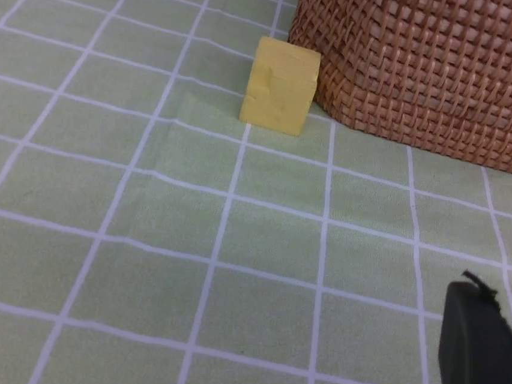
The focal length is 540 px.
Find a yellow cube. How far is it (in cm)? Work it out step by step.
Position in the image: (286, 64)
Opposite edges: (269, 128), (293, 45)
Apparent size = sqrt((293 - 269)**2 + (128 - 45)**2) = 86 px
True size ~ 4.5 cm
Distance from the camera = focal length * true size / apparent size = 540 * 4.5 / 86 = 28.3 cm
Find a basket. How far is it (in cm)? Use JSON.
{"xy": [500, 60], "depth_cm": 27.0}
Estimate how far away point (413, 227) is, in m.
0.270
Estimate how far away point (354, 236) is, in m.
0.255
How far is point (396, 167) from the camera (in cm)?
29.8
